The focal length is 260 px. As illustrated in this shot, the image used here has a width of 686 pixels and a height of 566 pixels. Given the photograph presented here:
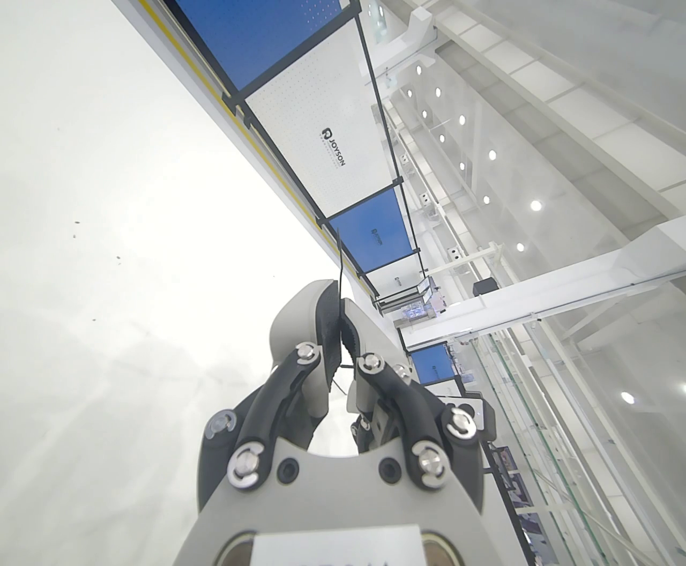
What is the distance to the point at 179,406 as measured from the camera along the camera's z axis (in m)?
0.177

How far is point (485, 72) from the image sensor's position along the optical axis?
14.775 ft

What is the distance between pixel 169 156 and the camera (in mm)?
255

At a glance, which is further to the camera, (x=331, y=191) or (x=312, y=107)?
(x=331, y=191)

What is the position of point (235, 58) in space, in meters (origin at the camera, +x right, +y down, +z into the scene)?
(-0.698, -1.599, 1.574)

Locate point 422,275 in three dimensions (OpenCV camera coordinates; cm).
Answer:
(128.8, -35.0, 372.3)

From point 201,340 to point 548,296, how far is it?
4.070 m

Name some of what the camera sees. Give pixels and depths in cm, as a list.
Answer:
- panel wall [321, 144]: 208.5 cm

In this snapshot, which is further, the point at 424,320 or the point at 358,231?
the point at 424,320

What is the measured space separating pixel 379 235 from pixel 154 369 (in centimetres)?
303.7

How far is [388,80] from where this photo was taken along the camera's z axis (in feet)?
19.071

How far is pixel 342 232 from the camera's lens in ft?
9.668

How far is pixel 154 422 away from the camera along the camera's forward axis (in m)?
0.158

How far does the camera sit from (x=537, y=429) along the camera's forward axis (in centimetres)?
457.5

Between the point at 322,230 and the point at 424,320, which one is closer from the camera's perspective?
the point at 322,230

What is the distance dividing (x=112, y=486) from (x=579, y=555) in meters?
7.442

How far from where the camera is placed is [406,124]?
21.743 ft

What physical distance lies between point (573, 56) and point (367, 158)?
3.765 m
